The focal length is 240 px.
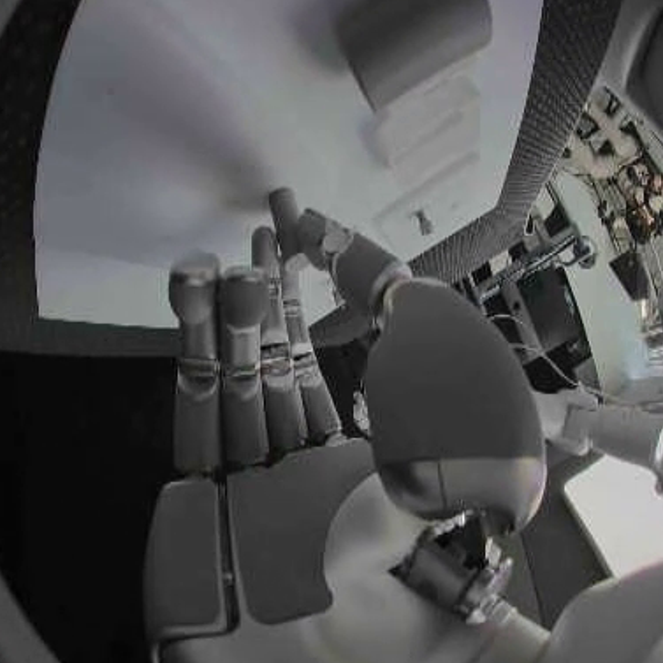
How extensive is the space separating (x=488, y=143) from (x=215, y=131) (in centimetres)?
20.9

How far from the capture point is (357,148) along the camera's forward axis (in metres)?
0.13

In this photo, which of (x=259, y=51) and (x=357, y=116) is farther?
(x=357, y=116)

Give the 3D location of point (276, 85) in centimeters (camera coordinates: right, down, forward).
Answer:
(-2.6, -8.6, 8.0)

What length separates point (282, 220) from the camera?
0.390ft

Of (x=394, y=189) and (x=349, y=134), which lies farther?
(x=394, y=189)

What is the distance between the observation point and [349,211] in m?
0.18

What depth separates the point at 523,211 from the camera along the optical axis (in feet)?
1.15

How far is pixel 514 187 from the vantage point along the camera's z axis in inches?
9.90

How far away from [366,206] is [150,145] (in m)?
0.16

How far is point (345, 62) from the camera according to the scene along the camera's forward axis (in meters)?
0.08

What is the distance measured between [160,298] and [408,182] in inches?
8.83

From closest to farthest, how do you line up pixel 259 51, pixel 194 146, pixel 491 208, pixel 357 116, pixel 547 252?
pixel 259 51 < pixel 194 146 < pixel 357 116 < pixel 491 208 < pixel 547 252

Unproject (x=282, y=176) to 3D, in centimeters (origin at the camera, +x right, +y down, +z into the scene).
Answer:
(-3.0, -7.4, 12.8)

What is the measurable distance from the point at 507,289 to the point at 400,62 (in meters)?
1.24

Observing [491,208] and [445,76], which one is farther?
[491,208]

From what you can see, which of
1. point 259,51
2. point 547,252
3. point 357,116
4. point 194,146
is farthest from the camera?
point 547,252

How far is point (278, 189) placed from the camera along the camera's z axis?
0.13 metres

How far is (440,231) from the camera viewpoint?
0.28 metres

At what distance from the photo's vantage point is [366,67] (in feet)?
0.20

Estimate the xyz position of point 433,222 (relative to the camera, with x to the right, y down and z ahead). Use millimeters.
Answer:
(120, -101, 248)

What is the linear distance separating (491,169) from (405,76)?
19.7cm

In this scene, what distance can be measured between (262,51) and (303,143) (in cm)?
5.0
